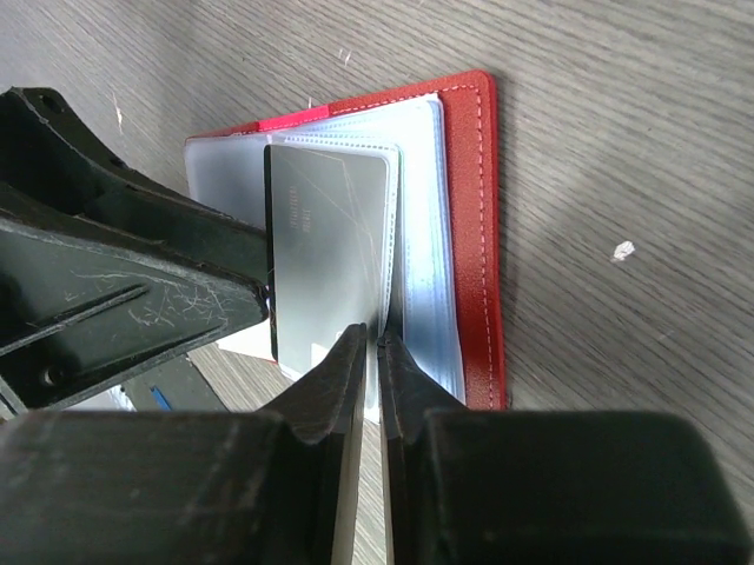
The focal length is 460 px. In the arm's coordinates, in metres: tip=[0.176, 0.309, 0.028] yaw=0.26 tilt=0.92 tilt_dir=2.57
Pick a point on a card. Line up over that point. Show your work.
Card: pixel (328, 283)
Where the gripper would land: (370, 337)
Error right in the picture ≈ -0.019 m
Error up in the picture ≈ 0.015 m
Picture right, in the arm's axes = (cos(yaw), sin(yaw)) = (cos(0.26), sin(0.26)) = (0.966, 0.257)
Picture up, in the arm's axes = (-sin(yaw), cos(yaw)) = (-0.257, 0.966)
Move = error right * picture right + error up * picture up = -0.019 * (0.966, 0.257) + 0.015 * (-0.257, 0.966) = (-0.022, 0.010) m
Goal = tip + move = (0.176, 0.309) + (-0.022, 0.010) = (0.154, 0.319) m
Distance to move = sqrt((-0.022)^2 + 0.010^2) = 0.024 m
Lined up already (within 0.02 m)? 0.024 >= 0.02, so no
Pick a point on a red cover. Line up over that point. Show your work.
Red cover: pixel (481, 236)
Where the gripper would land: (370, 337)
Error right in the picture ≈ 0.035 m
Error up in the picture ≈ 0.036 m
Picture right, in the arm's axes = (cos(yaw), sin(yaw)) = (cos(0.26), sin(0.26)) = (0.966, 0.257)
Picture up, in the arm's axes = (-sin(yaw), cos(yaw)) = (-0.257, 0.966)
Move = error right * picture right + error up * picture up = 0.035 * (0.966, 0.257) + 0.036 * (-0.257, 0.966) = (0.025, 0.044) m
Goal = tip + move = (0.176, 0.309) + (0.025, 0.044) = (0.201, 0.353) m
Distance to move = sqrt(0.025^2 + 0.044^2) = 0.051 m
Lined up already (within 0.02 m)? 0.051 >= 0.02, so no
